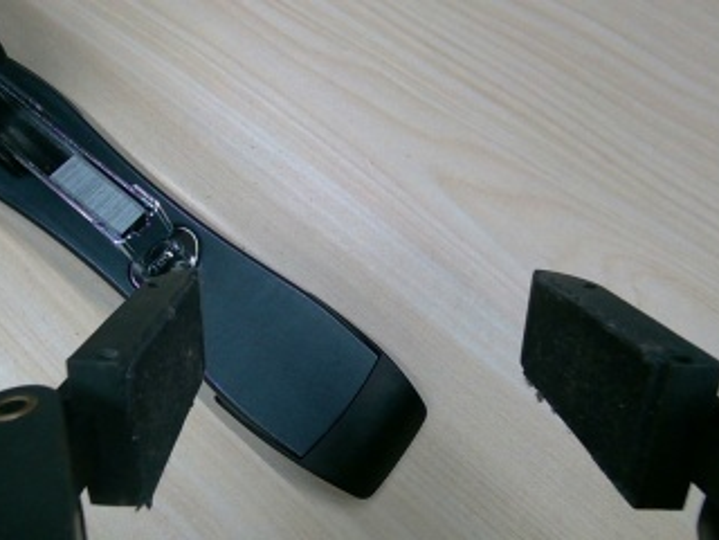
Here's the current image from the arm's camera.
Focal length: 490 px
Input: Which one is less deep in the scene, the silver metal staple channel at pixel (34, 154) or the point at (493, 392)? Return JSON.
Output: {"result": "silver metal staple channel at pixel (34, 154)"}
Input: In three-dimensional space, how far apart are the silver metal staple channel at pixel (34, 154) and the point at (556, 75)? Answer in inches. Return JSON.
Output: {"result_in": 8.9}
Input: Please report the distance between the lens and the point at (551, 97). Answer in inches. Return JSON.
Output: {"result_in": 9.2}
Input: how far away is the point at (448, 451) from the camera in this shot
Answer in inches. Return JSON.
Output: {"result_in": 6.9}
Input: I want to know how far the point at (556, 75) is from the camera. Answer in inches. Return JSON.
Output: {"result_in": 9.4}
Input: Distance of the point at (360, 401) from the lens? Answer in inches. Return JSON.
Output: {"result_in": 6.4}
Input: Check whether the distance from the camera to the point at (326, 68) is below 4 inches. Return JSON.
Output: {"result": false}
